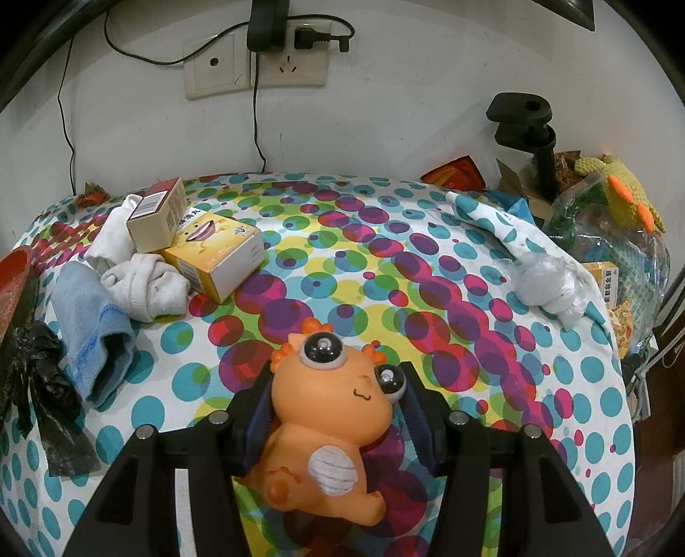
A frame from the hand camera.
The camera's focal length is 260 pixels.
Quick one: depth of the surface at (x=152, y=283)? Answer in m.

Around 0.136 meters.

Estimate how far from the lens the surface at (x=474, y=161) is. Answer in m.

Around 0.291 meters.

Given the surface at (x=270, y=427) and the surface at (x=336, y=501), return the one farther from the camera.

The surface at (x=270, y=427).

How far does the surface at (x=191, y=220) lie from the point of view of this shot? Answer in m.

Around 0.177 meters.

For the log: distance between the surface at (x=225, y=382) and the surface at (x=270, y=427)? Answer in m.

Around 0.053 meters.

